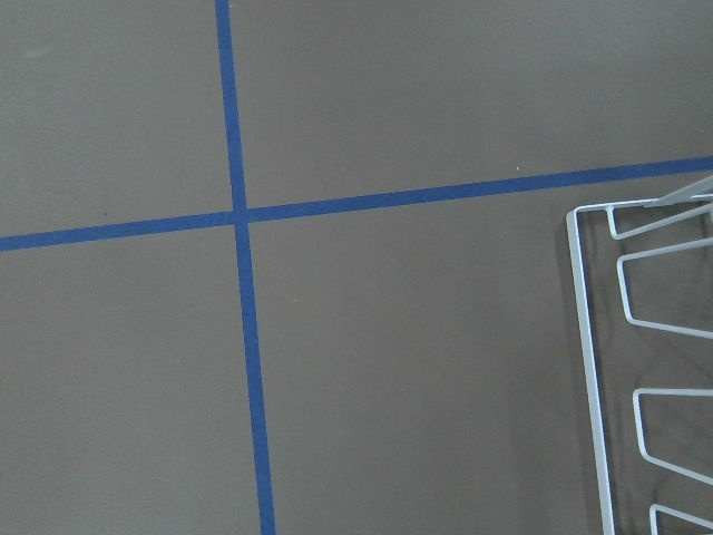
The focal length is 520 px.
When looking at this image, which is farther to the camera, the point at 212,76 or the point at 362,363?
the point at 212,76

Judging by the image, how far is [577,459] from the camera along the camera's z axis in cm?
35.2

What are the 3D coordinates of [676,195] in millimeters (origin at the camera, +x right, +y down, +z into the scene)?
(223, -52, 359)

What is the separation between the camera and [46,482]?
1.184 feet

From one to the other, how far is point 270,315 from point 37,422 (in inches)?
7.14

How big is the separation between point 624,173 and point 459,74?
0.457 feet

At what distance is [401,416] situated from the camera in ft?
1.176

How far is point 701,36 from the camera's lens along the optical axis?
38.1 cm

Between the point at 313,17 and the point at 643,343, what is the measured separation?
33.6 centimetres

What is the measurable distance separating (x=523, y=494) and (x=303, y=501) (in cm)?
14.9

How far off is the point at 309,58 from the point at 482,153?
0.147 m

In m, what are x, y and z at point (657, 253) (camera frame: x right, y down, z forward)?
(0.212, -0.011, 0.364)

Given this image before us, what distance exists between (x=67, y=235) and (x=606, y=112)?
0.404m

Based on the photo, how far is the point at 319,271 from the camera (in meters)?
0.371

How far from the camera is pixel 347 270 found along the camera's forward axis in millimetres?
370

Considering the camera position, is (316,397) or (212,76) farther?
(212,76)

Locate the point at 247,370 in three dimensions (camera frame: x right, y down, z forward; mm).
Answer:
(-77, 71, 365)

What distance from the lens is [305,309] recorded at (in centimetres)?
36.8

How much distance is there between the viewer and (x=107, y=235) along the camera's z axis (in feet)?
1.238

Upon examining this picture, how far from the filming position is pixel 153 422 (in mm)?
363
